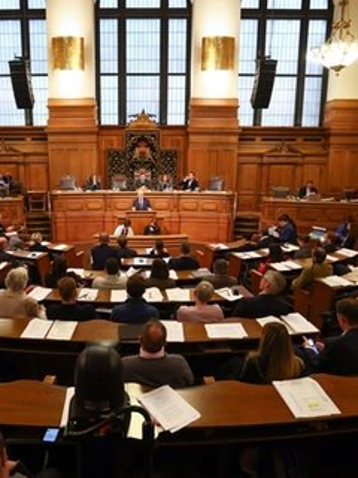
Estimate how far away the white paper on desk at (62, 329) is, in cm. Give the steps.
Opposite edges: (46, 338), (77, 322)
Actual size: about 30.2 cm
Size in pixels = sqrt((77 - 46)^2 + (338 - 322)^2) = 35 px
Focal length: about 410 px
Distance from the camera = focal length * actual size / size in pixels = 410 * 30.2 / 35 = 353.8 cm
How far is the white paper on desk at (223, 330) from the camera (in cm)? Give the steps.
Opposite edges: (205, 331), (245, 331)
Actual size: about 34.3 cm
Size in pixels = 245 - 205 = 40 px
Distance from the camera = focal length * actual size / size in pixels = 410 * 34.3 / 40 = 351.6 cm
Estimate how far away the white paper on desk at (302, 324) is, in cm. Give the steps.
Opposite edges: (280, 318), (319, 331)
Actual size: about 37.0 cm
Size in pixels = sqrt((319 - 280)^2 + (331 - 318)^2) = 41 px
Distance from the camera = focal length * actual size / size in pixels = 410 * 37.0 / 41 = 370.0 cm
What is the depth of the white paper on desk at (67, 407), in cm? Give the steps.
Opposite edges: (71, 386), (63, 427)
Actual size: about 23.5 cm
Size in pixels = sqrt((71 - 63)^2 + (427 - 386)^2) = 42 px
Distance from the camera = focal length * actual size / size in pixels = 410 * 23.5 / 42 = 229.4 cm
